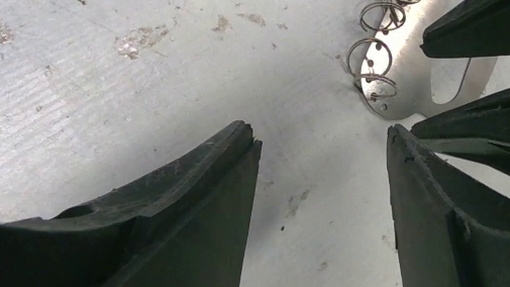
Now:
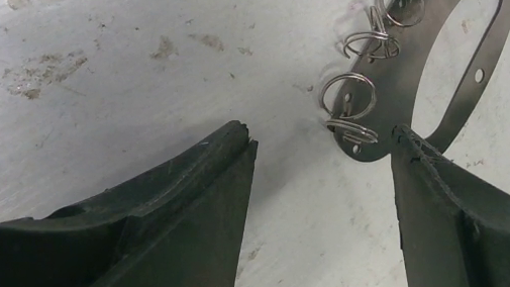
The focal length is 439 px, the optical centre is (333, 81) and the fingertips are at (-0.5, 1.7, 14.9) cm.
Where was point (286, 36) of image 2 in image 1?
[312, 15]
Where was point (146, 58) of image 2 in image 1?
[209, 30]
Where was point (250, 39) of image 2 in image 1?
[285, 18]
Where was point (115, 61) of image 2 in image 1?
[188, 32]
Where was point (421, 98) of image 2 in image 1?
[436, 67]
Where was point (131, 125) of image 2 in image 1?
[201, 80]
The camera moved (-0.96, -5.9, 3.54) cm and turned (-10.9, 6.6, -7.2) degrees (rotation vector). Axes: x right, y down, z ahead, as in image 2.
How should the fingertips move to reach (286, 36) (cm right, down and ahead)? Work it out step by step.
Same point in image 1: (312, 15)
Lens distortion: small
Without the rotation = (312, 15) rotated by (10.9, -6.6, 7.2) degrees = (273, -81)
Parallax in y = -81 − 36 = -117 px
Pixels from centre = -81 − 81 = -162 px
Depth = (focal length × move down − pixels from centre × move ahead) ÷ parallax = (439 × (-5.9) − (-162) × 3.54) ÷ (-117) = (-2590.1 − (-573.48)) ÷ (-117) = -2016.62 ÷ (-117) = 17.2 cm
Right of the camera = (x − centre x) × depth ÷ focal length = (286 − 333) × 17.2 ÷ 439 = -1.8 cm
Down from the camera = (y − centre y) × depth ÷ focal length = (36 − 81) × 17.2 ÷ 439 = -1.8 cm
Offset = (right, down, depth) − fingertips = (-1.8, -1.8, 17.2) − (-0.5, 1.7, 14.9) = (-1.3, -3.5, 2.3) cm
Would the fingertips close on that exact spot? no
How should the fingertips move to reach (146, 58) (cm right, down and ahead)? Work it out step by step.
Same point in image 1: (209, 30)
Lens distortion: small
Without the rotation = (209, 30) rotated by (10.9, -6.6, 7.2) degrees = (159, -82)
Parallax in y = -82 − 58 = -140 px
Pixels from centre = -82 − 81 = -163 px
Depth = (focal length × move down − pixels from centre × move ahead) ÷ parallax = (439 × (-5.9) − (-163) × 3.54) ÷ (-140) = (-2590.1 − (-577.02)) ÷ (-140) = -2013.08 ÷ (-140) = 14.4 cm
Right of the camera = (x − centre x) × depth ÷ focal length = (146 − 333) × 14.4 ÷ 439 = -6.1 cm
Down from the camera = (y − centre y) × depth ÷ focal length = (58 − 81) × 14.4 ÷ 439 = -0.8 cm
Offset = (right, down, depth) − fingertips = (-6.1, -0.8, 14.4) − (-0.5, 1.7, 14.9) = (-5.6, -2.5, -0.5) cm
Would the fingertips close on that exact spot? no
